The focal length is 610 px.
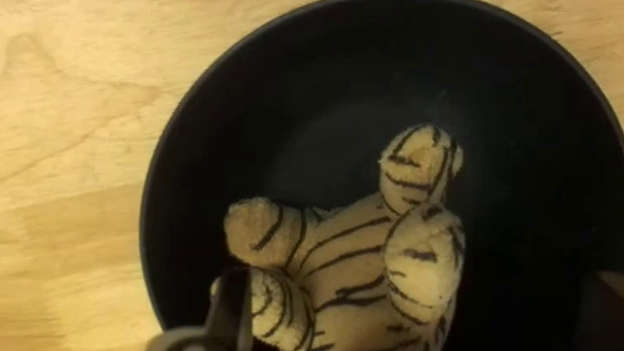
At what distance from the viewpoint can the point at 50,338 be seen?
0.292 metres

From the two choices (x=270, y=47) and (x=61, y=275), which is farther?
(x=61, y=275)

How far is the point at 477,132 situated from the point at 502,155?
0.014 metres

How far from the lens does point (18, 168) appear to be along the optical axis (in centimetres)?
27.3

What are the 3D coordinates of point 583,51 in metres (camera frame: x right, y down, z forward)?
(0.113, -0.051, 0.264)

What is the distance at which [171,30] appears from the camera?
0.261m

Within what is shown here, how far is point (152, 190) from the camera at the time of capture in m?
0.216

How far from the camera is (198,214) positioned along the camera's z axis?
0.815ft

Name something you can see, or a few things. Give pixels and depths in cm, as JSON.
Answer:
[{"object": "black bowl", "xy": [531, 131], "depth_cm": 23.9}]

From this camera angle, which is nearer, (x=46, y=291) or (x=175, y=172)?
(x=175, y=172)

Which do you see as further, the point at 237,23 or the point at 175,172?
the point at 237,23

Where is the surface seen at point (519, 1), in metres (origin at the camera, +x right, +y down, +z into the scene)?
(0.085, -0.071, 0.259)

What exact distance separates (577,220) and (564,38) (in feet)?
0.275

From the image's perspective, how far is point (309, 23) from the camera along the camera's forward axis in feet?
0.686

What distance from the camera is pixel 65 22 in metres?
0.260

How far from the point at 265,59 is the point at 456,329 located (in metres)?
0.136

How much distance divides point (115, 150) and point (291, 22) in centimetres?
11.2

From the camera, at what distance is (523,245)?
25.1 cm
